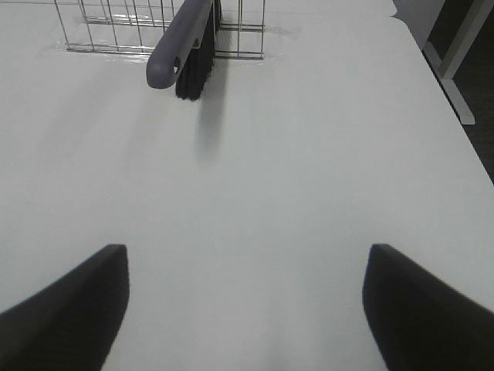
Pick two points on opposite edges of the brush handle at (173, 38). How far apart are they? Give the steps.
Physical size ≈ 3.0 cm
Edges: (164, 33), (190, 49)
Apparent size = √((190 - 164)² + (49 - 33)²) = 31 px
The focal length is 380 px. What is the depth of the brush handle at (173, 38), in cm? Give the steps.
Distance from the camera = focal length × physical size / apparent size = 380 × 3.0 / 31 = 36.8 cm
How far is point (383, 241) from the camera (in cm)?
39.6
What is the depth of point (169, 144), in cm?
47.0
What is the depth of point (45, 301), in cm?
8.3
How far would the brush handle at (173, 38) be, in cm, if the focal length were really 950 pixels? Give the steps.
Distance from the camera = focal length × physical size / apparent size = 950 × 3.0 / 31 = 91.9 cm
